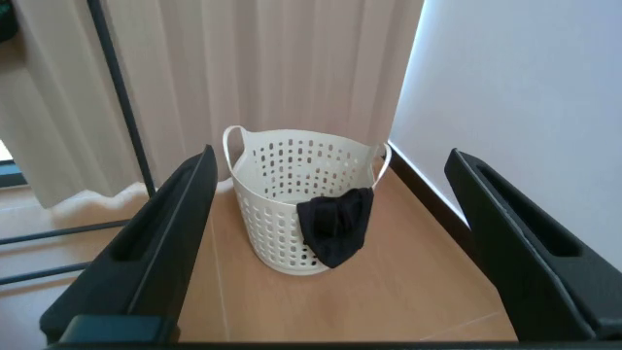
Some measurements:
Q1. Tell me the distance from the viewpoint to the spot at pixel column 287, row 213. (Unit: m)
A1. 0.769 m

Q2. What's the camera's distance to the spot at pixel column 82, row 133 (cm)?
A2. 98.9 cm

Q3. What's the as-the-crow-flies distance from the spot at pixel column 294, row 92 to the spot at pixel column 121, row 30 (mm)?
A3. 563 mm

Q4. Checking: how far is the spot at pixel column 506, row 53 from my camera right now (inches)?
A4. 33.8 in

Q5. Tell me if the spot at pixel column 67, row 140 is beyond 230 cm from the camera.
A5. no

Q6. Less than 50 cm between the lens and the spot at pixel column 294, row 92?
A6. no

